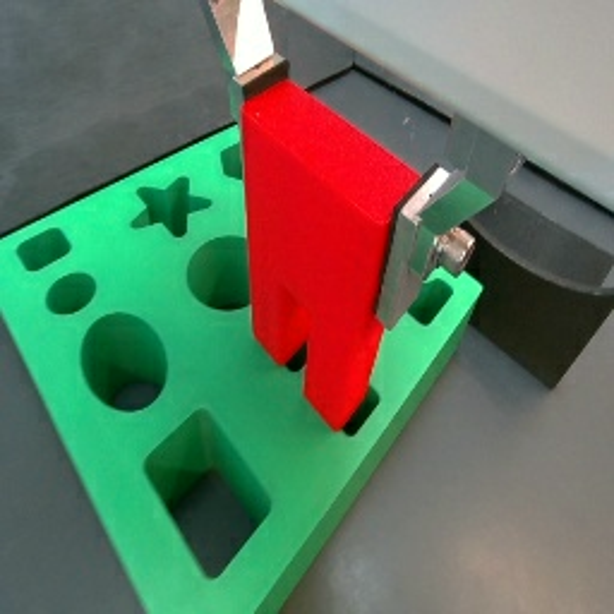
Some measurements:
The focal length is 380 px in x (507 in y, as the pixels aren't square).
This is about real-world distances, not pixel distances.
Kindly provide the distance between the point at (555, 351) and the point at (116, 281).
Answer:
Best guess: 289 mm.
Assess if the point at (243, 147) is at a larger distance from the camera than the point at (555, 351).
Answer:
No
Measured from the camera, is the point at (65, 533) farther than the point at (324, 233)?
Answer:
Yes
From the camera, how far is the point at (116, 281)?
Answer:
About 221 mm.
